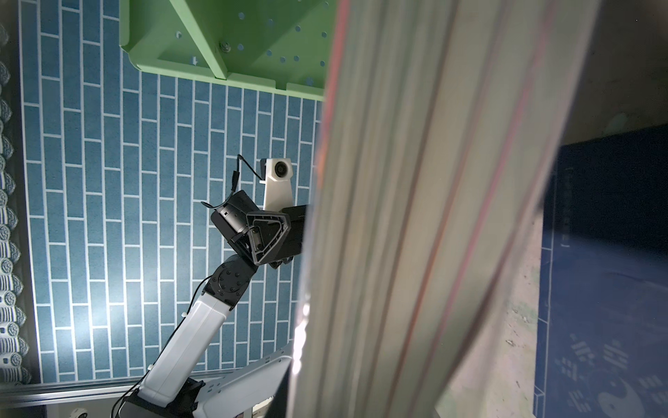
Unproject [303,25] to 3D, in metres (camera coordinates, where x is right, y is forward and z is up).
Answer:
(-0.041, 0.270, 0.207)

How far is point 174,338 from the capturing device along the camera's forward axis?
372 millimetres

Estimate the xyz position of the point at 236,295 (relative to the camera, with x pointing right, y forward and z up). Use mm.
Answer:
(-168, 386, -118)

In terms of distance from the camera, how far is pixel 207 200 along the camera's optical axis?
2.181 feet

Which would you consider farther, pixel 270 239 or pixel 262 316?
pixel 262 316

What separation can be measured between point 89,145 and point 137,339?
50.1cm

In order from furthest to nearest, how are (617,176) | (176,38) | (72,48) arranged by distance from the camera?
1. (72,48)
2. (176,38)
3. (617,176)

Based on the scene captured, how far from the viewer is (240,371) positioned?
418 millimetres

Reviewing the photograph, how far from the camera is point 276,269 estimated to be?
2.388 feet

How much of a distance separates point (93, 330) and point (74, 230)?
0.849 ft

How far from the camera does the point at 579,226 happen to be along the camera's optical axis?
14.8 cm

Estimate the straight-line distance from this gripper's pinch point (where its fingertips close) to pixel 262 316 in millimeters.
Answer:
726

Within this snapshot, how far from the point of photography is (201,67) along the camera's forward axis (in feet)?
0.803

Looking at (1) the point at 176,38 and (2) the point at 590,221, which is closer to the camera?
(2) the point at 590,221

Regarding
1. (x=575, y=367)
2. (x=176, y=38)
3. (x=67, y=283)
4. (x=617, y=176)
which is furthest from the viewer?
(x=67, y=283)

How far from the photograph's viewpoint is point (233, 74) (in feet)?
0.817

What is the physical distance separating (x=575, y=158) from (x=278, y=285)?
2.348ft

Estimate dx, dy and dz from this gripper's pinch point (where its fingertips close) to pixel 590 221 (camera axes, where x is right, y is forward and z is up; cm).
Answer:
(15.3, 4.8, 4.9)

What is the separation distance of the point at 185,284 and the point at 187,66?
2.014ft

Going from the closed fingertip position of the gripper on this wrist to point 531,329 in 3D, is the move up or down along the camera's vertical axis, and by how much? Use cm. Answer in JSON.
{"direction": "down", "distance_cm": 3.4}

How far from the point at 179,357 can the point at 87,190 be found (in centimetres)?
52.9

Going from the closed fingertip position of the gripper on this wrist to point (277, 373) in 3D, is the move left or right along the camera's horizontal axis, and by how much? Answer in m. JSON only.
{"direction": "left", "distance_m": 0.105}

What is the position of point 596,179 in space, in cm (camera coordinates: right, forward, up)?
(15.2, 13.9, 2.2)

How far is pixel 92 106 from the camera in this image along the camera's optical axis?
585 millimetres

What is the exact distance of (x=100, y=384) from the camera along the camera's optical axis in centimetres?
65.6

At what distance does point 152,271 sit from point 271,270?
0.321 meters

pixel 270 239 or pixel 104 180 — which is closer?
pixel 270 239
